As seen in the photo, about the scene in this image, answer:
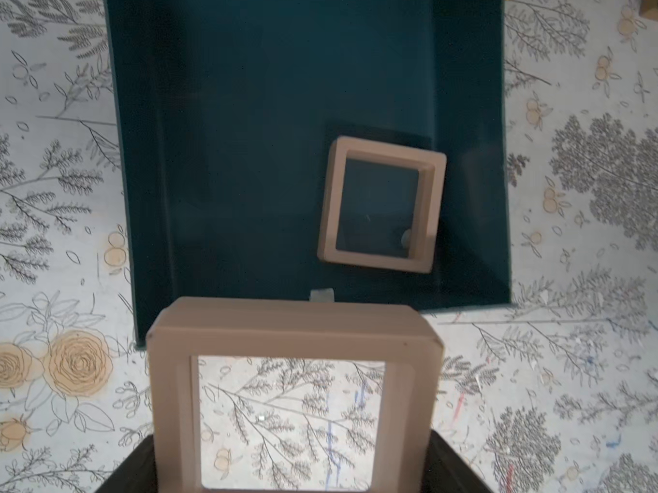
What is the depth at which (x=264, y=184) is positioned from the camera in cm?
20.5

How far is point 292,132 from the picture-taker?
20.9 cm

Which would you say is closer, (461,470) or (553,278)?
(461,470)

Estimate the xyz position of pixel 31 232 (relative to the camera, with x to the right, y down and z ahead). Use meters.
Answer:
(-0.179, -0.008, 0.172)

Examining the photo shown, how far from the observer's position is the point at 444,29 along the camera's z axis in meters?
0.223

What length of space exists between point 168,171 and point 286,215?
0.077 m

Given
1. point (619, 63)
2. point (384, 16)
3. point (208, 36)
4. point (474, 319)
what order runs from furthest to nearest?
point (619, 63) → point (474, 319) → point (384, 16) → point (208, 36)

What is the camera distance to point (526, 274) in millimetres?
255

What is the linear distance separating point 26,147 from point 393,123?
0.746ft

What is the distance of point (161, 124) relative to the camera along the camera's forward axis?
0.621ft

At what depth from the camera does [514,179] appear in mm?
252

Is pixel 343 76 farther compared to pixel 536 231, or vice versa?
pixel 536 231

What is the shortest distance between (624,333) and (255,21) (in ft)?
1.110

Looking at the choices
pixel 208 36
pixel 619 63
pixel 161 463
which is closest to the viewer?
pixel 161 463

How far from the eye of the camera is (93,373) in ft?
0.594

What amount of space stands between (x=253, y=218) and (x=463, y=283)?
13.7cm

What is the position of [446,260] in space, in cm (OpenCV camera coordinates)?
(7.6, 1.0, 23.0)

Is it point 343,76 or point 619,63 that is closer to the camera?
point 343,76

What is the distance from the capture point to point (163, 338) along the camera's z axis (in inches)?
2.68

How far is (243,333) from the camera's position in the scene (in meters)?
0.072

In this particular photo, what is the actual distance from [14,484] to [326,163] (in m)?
0.272

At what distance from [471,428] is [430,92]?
222 millimetres

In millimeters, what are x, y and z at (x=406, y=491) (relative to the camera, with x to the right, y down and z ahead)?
(20, 60, 85)
